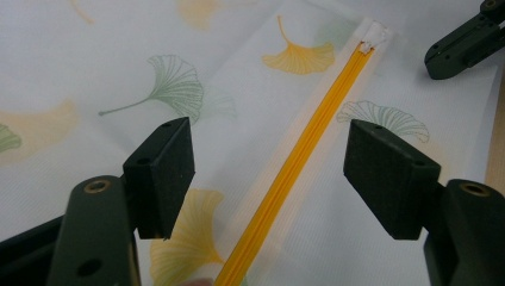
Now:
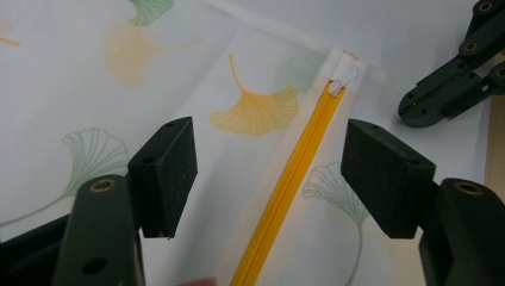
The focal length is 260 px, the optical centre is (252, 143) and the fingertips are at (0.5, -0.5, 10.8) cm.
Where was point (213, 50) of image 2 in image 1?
[265, 11]
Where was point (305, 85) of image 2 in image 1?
[340, 43]
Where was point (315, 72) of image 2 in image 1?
[349, 34]
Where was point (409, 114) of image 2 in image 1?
[434, 62]
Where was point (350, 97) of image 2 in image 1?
[378, 56]
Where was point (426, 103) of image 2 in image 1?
[450, 50]
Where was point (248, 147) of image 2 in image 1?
[292, 83]
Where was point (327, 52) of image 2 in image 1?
[360, 20]
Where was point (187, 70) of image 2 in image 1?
[243, 24]
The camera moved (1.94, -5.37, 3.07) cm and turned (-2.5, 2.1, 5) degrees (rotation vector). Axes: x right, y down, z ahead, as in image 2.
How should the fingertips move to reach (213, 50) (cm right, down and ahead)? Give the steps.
Same point in image 1: (265, 11)
Lens distortion: small
With the camera's turn undone = (265, 11) rotated by (2.5, -2.1, -5) degrees = (243, -4)
Shift in y = -4 - 50 = -54 px
Pixels from centre = -4 - 143 = -147 px
Depth = (focal length × move down - pixels from centre × move ahead) / shift = (260 × (-5.37) - (-147) × 3.07) / (-54) = (-1396.2 - (-451.29)) / (-54) = -944.91 / (-54) = 17.5 cm
Right of the camera = (x - centre x) × depth / focal length = (213 - 252) × 17.5 / 260 = -2.6 cm
Down from the camera = (y - centre y) × depth / focal length = (50 - 143) × 17.5 / 260 = -6.3 cm
From the fingertips = (right, down, depth) - fingertips = (-2.6, -6.3, 17.5) - (0.5, -0.5, 10.8) = (-3.1, -5.8, 6.7) cm
Between the fingers? no
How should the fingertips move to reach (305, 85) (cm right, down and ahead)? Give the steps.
Same point in image 1: (340, 43)
Lens distortion: small
With the camera's turn undone = (340, 43) rotated by (2.5, -2.1, -5) degrees = (321, 24)
Shift in y = 24 - 85 = -61 px
Pixels from centre = 24 - 143 = -119 px
Depth = (focal length × move down - pixels from centre × move ahead) / shift = (260 × (-5.37) - (-119) × 3.07) / (-61) = (-1396.2 - (-365.33)) / (-61) = -1030.87 / (-61) = 16.9 cm
Right of the camera = (x - centre x) × depth / focal length = (305 - 252) × 16.9 / 260 = 3.4 cm
Down from the camera = (y - centre y) × depth / focal length = (85 - 143) × 16.9 / 260 = -3.8 cm
From the fingertips = (right, down, depth) - fingertips = (3.4, -3.8, 16.9) - (0.5, -0.5, 10.8) = (2.9, -3.3, 6.1) cm
Between the fingers? no
